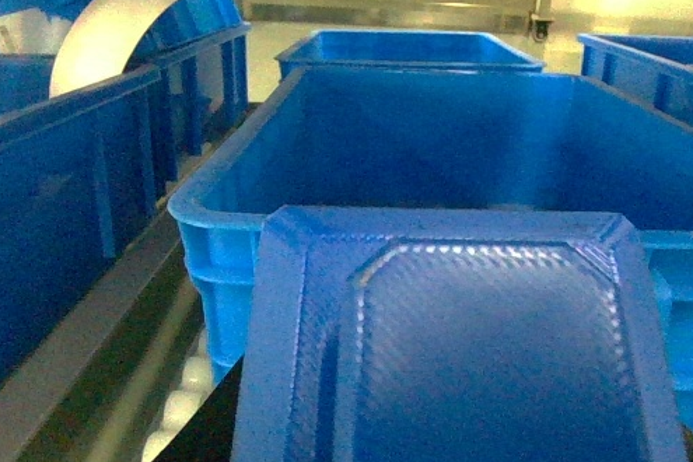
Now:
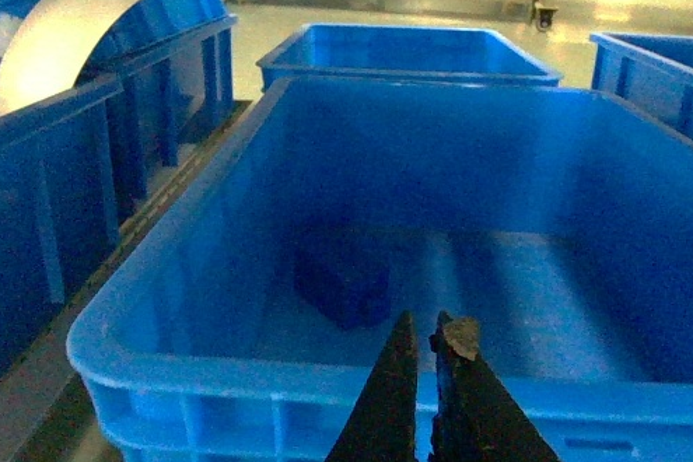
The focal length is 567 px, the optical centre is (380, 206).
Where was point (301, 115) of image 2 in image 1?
[316, 100]
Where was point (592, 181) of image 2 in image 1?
[574, 153]
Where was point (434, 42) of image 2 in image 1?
[433, 45]
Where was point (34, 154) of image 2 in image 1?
[94, 125]
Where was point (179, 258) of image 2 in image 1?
[233, 175]
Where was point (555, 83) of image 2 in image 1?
[539, 69]
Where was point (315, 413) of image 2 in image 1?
hidden
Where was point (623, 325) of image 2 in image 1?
hidden
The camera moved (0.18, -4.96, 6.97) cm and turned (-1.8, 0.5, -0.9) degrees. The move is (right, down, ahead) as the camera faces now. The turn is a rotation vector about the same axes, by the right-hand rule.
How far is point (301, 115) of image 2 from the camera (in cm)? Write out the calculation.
Same point in image 1: (316, 100)
Lens distortion: small
With the camera's turn undone = (316, 100) rotated by (1.8, -0.5, 0.9) degrees = (312, 80)
Shift in y = 80 - 115 = -35 px
Pixels from centre = 80 - 206 = -126 px
Depth = (focal length * move down - pixels from centre * move ahead) / shift = (567 * (-4.96) - (-126) * 6.97) / (-35) = (-2812.32 - (-878.22)) / (-35) = -1934.1 / (-35) = 55.3 cm
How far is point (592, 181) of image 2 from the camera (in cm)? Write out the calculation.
Same point in image 1: (574, 153)
Lens distortion: small
With the camera's turn undone = (574, 153) rotated by (1.8, -0.5, 0.9) degrees = (570, 138)
Shift in y = 138 - 181 = -43 px
Pixels from centre = 138 - 206 = -68 px
Depth = (focal length * move down - pixels from centre * move ahead) / shift = (567 * (-4.96) - (-68) * 6.97) / (-43) = (-2812.32 - (-473.96)) / (-43) = -2338.36 / (-43) = 54.4 cm
